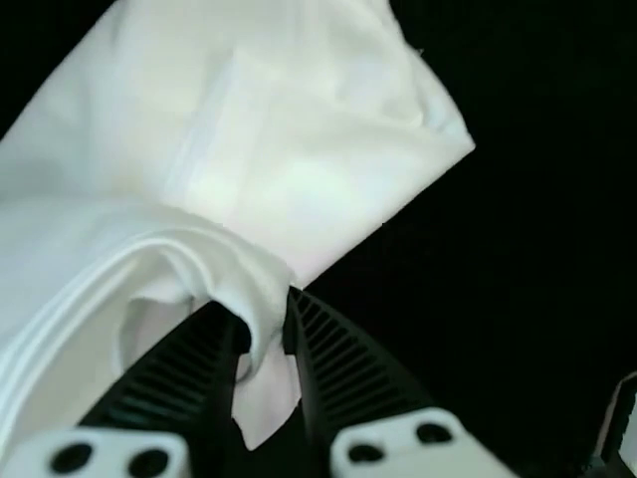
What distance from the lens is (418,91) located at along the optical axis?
6.57 inches

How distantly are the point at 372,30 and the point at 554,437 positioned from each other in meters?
0.20

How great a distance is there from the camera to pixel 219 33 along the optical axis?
0.525 feet

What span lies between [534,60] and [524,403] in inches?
5.75

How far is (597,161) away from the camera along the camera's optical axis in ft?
0.57

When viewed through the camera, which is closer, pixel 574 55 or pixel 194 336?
pixel 194 336

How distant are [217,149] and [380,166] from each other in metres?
0.06

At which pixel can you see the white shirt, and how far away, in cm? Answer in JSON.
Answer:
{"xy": [250, 149], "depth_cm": 16.4}

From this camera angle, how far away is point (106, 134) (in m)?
0.16

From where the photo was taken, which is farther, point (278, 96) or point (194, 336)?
point (278, 96)

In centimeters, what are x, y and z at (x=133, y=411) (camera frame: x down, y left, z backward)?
(3.3, 3.2, -8.3)

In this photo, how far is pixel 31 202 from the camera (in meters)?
0.16

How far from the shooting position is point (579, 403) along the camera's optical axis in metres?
0.20

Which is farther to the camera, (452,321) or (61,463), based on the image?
(452,321)

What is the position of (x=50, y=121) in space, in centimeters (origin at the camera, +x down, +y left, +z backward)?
(-4.0, 9.3, -16.3)

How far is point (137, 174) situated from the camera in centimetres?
15.9

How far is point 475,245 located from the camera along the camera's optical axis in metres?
0.18

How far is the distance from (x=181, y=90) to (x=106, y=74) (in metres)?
0.03
